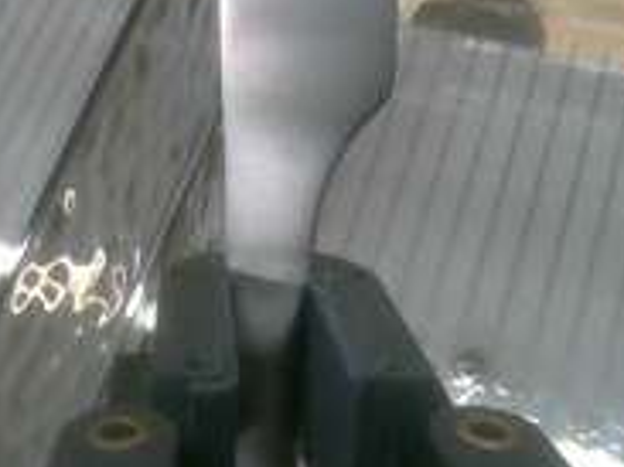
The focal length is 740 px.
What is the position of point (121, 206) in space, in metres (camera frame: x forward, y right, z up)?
(0.211, -0.056, 0.008)

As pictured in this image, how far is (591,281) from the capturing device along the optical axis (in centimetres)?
23.5

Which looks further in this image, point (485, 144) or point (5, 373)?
point (485, 144)

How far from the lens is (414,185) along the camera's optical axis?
248mm

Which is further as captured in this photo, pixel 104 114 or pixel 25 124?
pixel 25 124

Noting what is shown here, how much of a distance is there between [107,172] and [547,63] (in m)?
0.153

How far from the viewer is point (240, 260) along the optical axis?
98 mm

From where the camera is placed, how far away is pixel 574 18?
10.35 inches

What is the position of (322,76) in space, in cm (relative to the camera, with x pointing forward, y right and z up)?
(9.7, 0.1, 2.0)

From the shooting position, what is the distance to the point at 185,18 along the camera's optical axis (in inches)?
8.72

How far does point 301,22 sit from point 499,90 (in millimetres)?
177

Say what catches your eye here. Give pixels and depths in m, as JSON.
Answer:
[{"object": "knife", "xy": [305, 59], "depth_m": 0.096}]

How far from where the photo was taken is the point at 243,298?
97 mm

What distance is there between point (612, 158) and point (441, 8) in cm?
7.6

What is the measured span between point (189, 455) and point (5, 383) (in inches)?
4.64

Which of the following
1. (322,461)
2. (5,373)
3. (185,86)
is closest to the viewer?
(322,461)

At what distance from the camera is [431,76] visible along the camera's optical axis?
0.263m

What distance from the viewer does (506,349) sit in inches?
8.98
